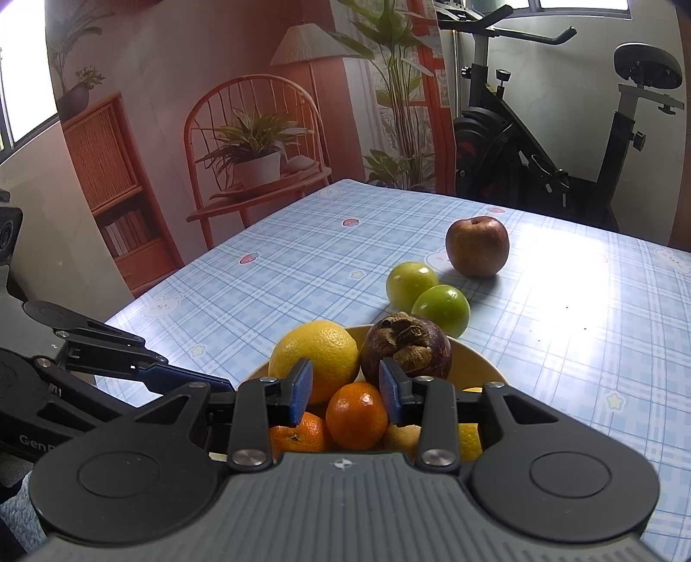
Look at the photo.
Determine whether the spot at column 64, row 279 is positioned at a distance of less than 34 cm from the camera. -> no
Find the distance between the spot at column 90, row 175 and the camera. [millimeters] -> 668 mm
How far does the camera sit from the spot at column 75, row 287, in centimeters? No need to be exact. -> 81 cm
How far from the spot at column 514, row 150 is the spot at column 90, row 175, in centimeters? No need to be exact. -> 135 cm
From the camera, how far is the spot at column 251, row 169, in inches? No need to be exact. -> 34 in
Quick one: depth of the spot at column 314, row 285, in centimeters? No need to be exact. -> 36 cm
